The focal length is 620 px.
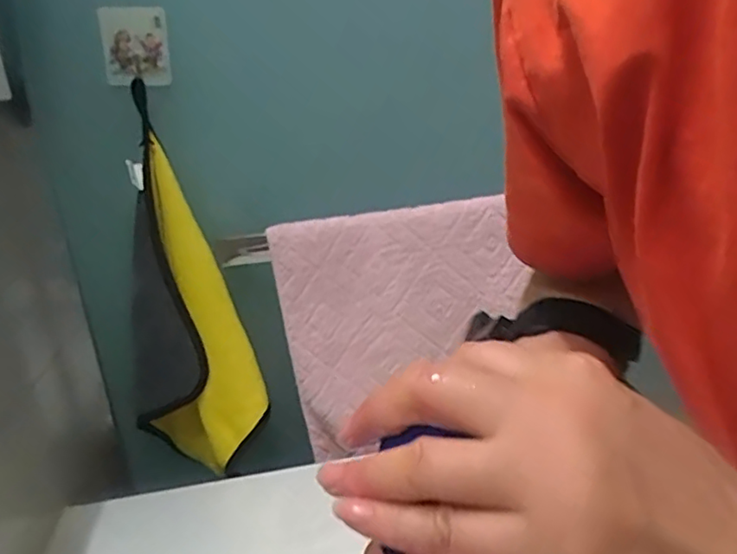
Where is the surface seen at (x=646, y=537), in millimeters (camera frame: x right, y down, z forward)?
(71, 66, 159)

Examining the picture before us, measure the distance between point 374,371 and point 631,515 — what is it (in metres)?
0.531

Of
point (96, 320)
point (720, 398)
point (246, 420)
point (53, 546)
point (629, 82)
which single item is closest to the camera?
point (629, 82)

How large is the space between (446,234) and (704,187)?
18.30 inches

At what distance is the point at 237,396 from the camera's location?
0.675m

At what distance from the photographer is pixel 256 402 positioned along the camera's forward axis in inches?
26.75

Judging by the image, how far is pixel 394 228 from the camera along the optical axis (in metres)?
0.644

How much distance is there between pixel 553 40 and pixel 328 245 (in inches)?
17.36

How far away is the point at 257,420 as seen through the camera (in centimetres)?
67.4

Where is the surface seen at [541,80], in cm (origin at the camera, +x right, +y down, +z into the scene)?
(6.4, -7.3, 23.3)

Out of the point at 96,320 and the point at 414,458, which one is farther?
the point at 96,320

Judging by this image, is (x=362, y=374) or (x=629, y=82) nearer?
(x=629, y=82)

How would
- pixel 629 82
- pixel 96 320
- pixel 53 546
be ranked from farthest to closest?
pixel 96 320 → pixel 53 546 → pixel 629 82

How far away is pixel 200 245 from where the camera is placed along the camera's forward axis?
0.669m

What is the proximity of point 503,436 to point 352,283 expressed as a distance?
0.494m

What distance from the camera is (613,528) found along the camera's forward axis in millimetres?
157

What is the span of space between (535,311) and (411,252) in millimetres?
299

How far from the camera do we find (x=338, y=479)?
207 millimetres

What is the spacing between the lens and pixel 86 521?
61.4 cm

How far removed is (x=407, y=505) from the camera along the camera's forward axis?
7.24 inches

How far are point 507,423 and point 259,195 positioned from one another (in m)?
0.595

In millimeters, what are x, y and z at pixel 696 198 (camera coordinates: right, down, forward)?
(103, -25, 196)

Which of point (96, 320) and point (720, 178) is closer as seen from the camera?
point (720, 178)
